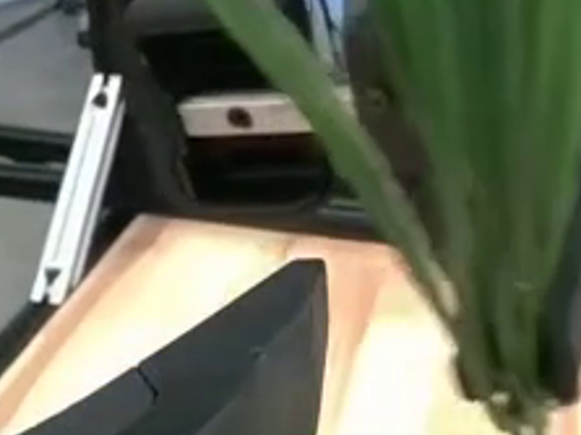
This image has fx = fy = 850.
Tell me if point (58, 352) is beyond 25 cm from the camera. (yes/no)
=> Yes.
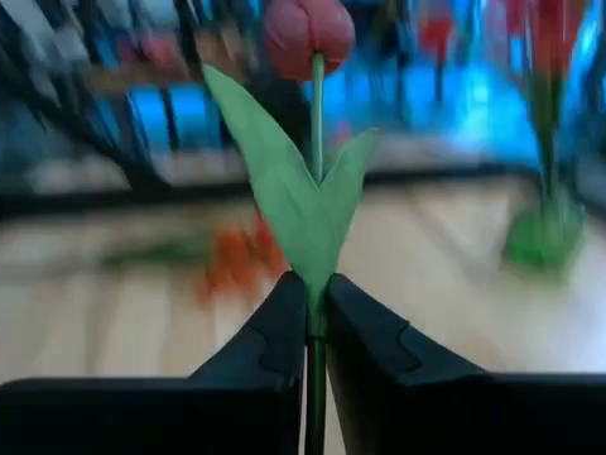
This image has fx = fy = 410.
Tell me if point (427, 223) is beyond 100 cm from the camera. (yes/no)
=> No.
